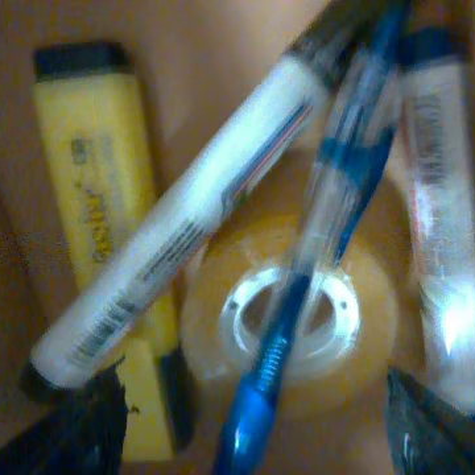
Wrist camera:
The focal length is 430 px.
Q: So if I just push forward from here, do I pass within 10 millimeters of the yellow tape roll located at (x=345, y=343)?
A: Nope.
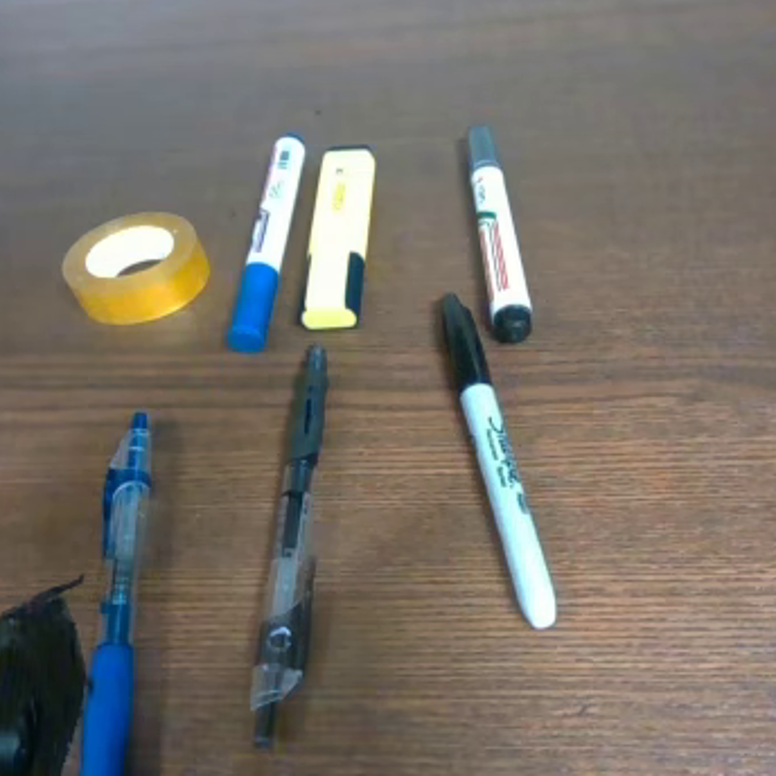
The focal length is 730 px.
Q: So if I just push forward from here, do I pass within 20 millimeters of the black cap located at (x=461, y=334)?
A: Nope.
